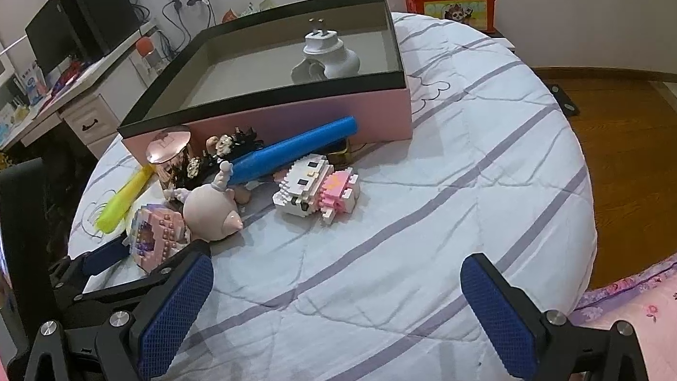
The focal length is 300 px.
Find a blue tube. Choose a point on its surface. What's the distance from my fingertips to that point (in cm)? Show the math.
Where the fingertips would meet: pixel (337, 253), depth ≈ 12.9 cm
Blue tube: pixel (261, 162), depth ≈ 20.1 cm
Forward = object depth - fingertip depth = 20.1 - 12.9 = 7.2 cm
Right of the fingertips ≈ -5.1 cm
Down from the fingertips ≈ -4.3 cm
Distance = √(forward² + right² + down²) = √(7.2² + (-5.1)² + (-4.3)²) = 9.8 cm
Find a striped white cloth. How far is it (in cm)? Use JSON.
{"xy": [336, 344], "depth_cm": 13.6}
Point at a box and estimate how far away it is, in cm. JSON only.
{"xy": [475, 10], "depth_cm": 89.1}
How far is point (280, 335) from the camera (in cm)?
14.5
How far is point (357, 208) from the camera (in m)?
0.194
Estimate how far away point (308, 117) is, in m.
0.220
